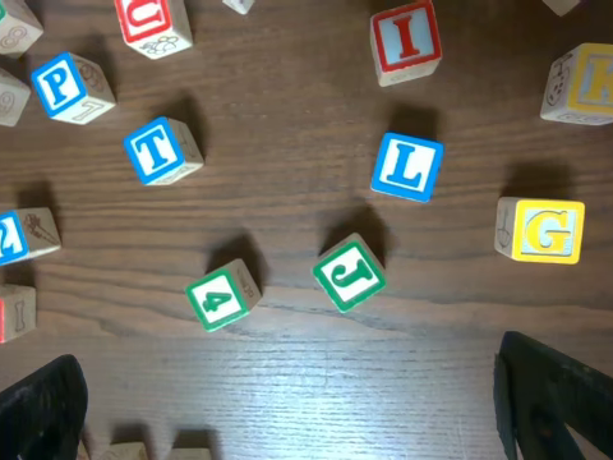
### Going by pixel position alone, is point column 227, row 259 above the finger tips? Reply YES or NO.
YES

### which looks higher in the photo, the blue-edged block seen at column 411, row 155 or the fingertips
the blue-edged block seen at column 411, row 155

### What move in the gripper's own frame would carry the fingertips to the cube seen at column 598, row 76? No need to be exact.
right: 14 centimetres, up: 6 centimetres, forward: 13 centimetres

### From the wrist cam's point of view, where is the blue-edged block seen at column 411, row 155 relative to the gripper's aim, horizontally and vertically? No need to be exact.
right: 7 centimetres, up: 2 centimetres

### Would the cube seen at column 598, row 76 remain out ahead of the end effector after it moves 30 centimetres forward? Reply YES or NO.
NO

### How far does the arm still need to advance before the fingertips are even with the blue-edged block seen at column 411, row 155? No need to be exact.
13 centimetres

